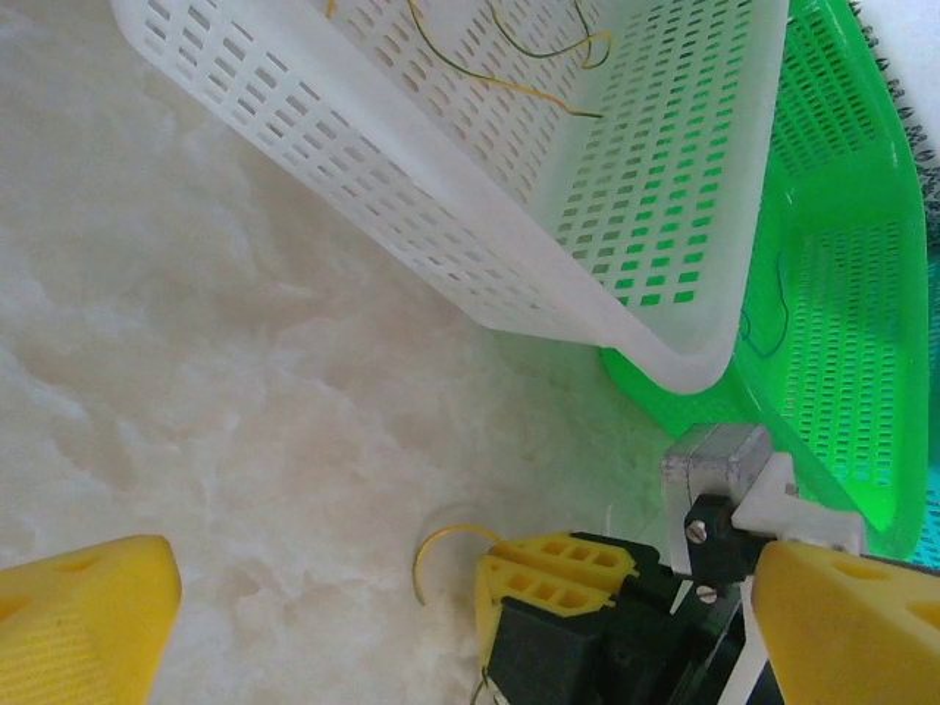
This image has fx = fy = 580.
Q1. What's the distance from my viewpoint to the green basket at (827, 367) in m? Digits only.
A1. 0.440

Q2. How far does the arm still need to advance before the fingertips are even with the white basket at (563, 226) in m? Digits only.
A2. 0.227

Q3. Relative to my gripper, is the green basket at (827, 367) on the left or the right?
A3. right

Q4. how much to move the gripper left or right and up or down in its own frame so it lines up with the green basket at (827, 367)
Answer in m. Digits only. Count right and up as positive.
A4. (0.279, -0.129)

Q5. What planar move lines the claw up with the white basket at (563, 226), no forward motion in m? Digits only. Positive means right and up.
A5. (0.050, 0.002)

